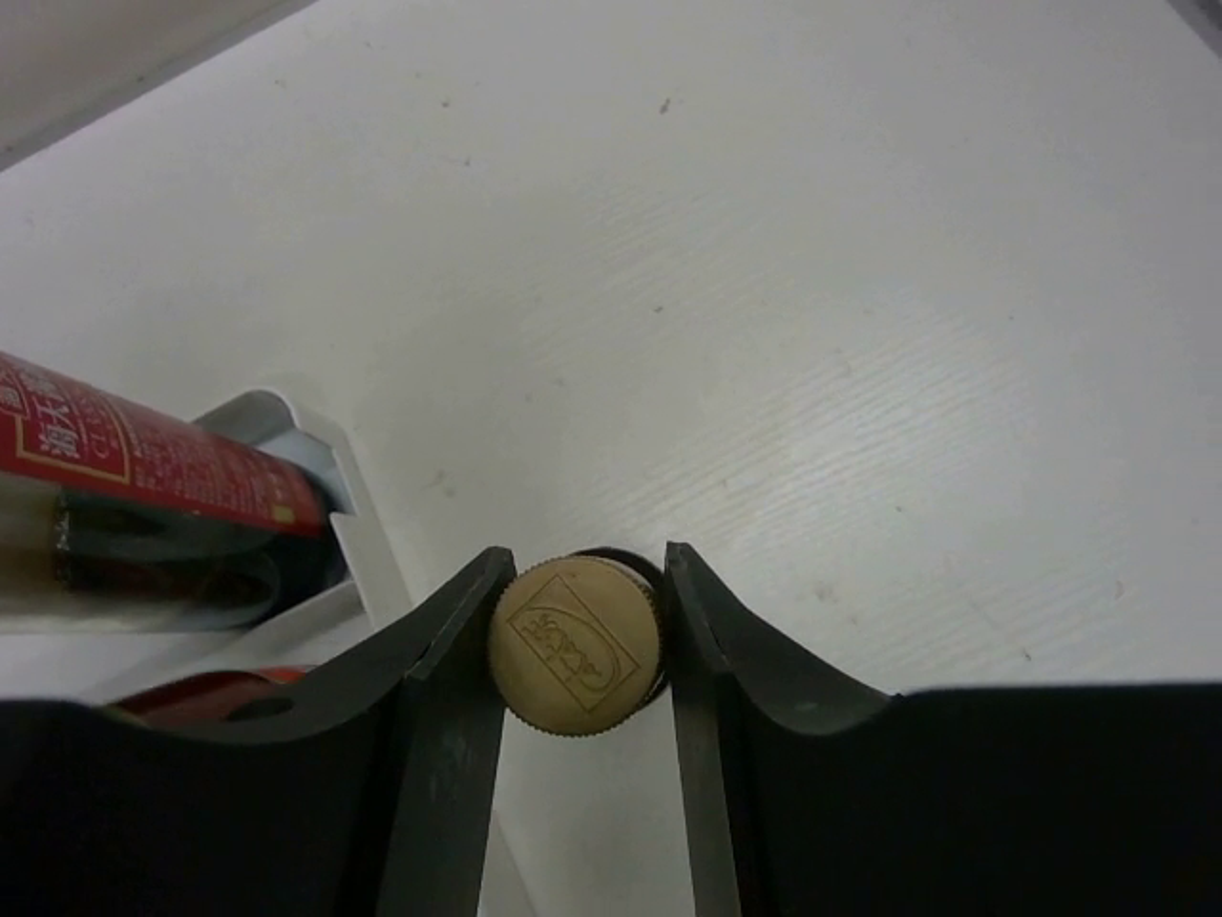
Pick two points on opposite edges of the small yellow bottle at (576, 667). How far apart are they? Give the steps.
Actual span ~ 2.8 cm
Opposite edges: (570, 554), (580, 737)
Apparent span = sqrt((580 - 570)**2 + (737 - 554)**2) = 183 px
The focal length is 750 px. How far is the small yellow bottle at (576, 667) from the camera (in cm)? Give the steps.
Distance = focal length * actual span / apparent span = 750 * 2.8 / 183 = 11.5 cm
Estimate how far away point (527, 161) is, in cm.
31.3
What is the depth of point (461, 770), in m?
0.098
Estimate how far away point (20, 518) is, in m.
0.151
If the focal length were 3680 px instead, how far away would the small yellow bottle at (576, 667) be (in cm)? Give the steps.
Distance = focal length * actual span / apparent span = 3680 * 2.8 / 183 = 56.3 cm
